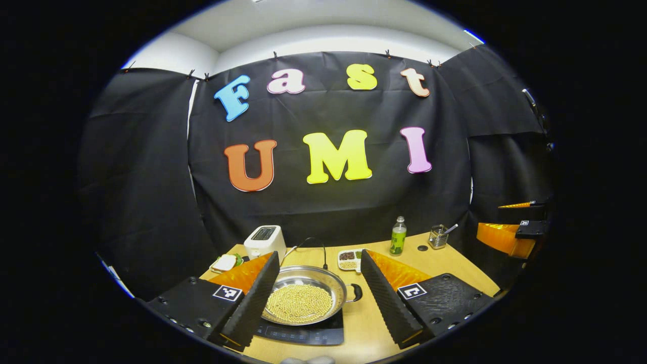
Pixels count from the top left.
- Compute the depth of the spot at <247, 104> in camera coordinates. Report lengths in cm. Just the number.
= 76.3
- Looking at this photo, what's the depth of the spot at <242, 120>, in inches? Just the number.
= 30.4
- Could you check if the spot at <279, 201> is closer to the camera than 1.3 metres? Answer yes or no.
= yes
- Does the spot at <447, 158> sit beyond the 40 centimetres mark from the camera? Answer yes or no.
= yes
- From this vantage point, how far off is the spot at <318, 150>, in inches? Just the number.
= 31.1
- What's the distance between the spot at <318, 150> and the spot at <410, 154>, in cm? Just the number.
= 50.2
